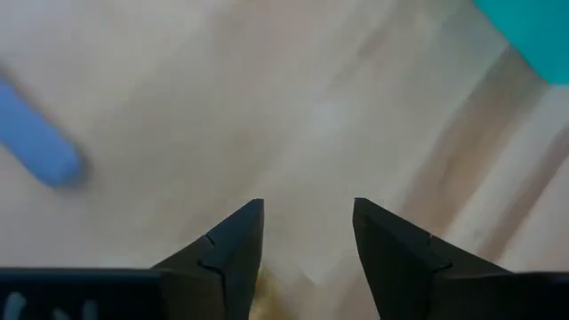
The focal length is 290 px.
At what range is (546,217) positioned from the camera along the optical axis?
0.622ft

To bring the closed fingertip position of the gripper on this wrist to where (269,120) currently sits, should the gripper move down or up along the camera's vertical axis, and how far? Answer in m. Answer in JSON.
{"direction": "up", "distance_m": 0.040}

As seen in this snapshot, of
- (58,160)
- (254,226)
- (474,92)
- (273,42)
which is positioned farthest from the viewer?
(474,92)

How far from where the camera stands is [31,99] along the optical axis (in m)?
0.121

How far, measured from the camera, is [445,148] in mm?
171

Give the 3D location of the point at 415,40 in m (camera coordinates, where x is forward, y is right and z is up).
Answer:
(0.167, 0.076, 0.071)

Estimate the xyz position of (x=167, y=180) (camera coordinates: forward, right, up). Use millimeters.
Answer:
(133, -55, -9)

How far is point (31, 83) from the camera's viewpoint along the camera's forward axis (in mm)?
121

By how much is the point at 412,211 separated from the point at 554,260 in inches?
4.54

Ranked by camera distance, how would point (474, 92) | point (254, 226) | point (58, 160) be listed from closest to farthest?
point (254, 226) → point (58, 160) → point (474, 92)

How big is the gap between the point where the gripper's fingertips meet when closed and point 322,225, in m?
0.045

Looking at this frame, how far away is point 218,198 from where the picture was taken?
13.9 centimetres

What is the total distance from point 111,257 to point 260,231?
79 millimetres

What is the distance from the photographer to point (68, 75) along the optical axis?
0.407ft

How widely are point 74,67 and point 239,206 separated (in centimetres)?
9.6

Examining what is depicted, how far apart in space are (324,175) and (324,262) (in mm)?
46

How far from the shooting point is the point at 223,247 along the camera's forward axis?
0.067 metres

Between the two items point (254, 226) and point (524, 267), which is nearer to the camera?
point (254, 226)

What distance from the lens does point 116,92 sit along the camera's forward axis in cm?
12.9

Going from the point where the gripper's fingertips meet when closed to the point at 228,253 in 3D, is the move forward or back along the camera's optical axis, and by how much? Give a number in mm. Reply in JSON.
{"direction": "back", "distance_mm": 46}

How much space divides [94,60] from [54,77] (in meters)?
0.018

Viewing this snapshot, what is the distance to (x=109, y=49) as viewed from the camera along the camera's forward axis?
12.8 cm

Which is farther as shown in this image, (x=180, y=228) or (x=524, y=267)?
(x=524, y=267)

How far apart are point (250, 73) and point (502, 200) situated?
17.4cm

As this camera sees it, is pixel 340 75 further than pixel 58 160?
Yes

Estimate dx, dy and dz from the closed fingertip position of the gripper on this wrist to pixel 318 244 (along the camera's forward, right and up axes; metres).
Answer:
(0.041, 0.007, -0.024)

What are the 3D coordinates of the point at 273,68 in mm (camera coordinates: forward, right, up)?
(147, -7, 48)
